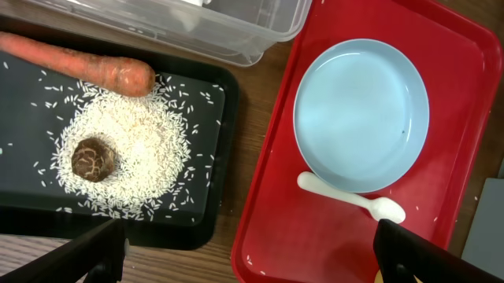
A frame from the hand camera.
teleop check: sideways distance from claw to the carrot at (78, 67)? Roughly 6.4 inches left for the carrot at (78, 67).
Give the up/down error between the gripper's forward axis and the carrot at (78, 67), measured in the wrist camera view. Nudge it 1.2 inches up.
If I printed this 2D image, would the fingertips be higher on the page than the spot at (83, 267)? Yes.
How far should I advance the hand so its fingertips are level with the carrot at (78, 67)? About 6.7 inches, forward only.
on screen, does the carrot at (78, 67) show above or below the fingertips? The carrot at (78, 67) appears above the fingertips in the photo.
